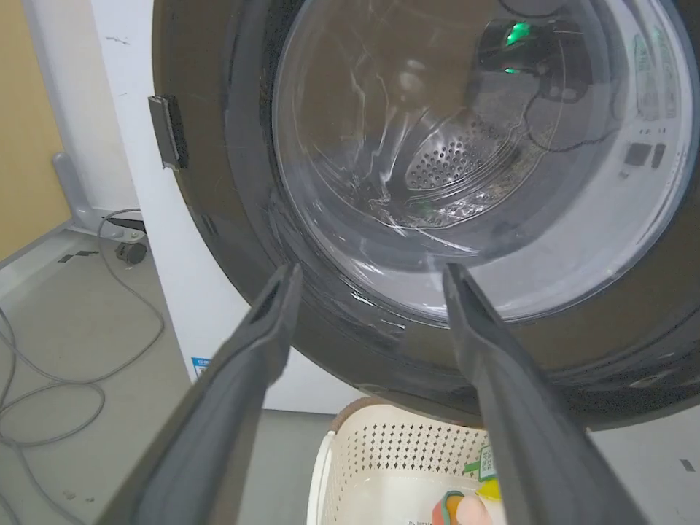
Could you estimate how far the spot at pixel (109,353) is from the camera?
[A] 71.8 centimetres [B] 106.2 centimetres
-> A
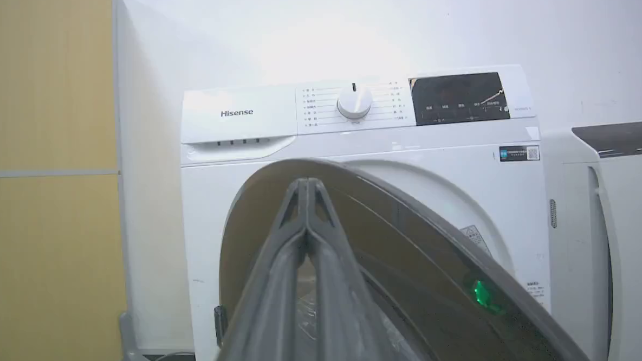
Could you estimate how far the spot at pixel (523,28) is from the camera?
[A] 204.1 centimetres [B] 136.0 centimetres [C] 90.6 centimetres
-> C
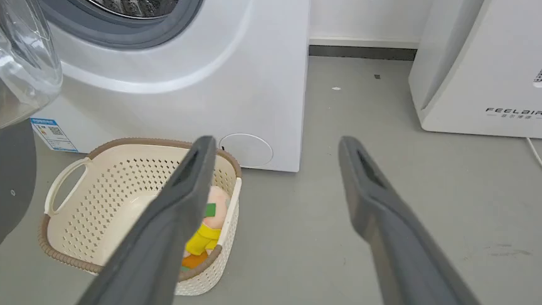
Could you estimate how far the spot at pixel (538,191) is from the camera?
[A] 64.7 centimetres [B] 99.1 centimetres
-> A
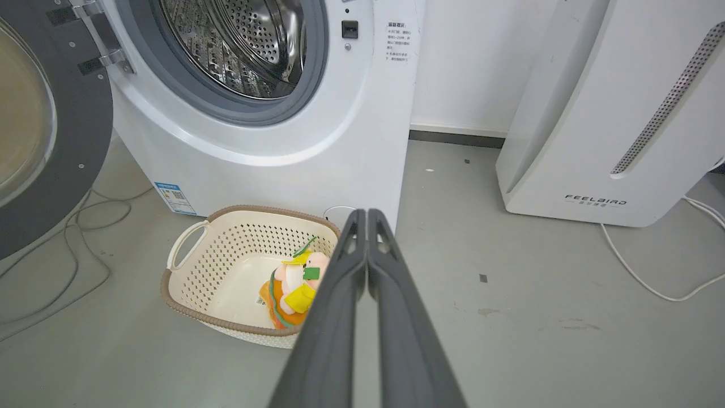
Could you estimate how far the spot at pixel (609,321) is from the camera?
[A] 166.1 centimetres [B] 96.1 centimetres [C] 55.6 centimetres
-> C
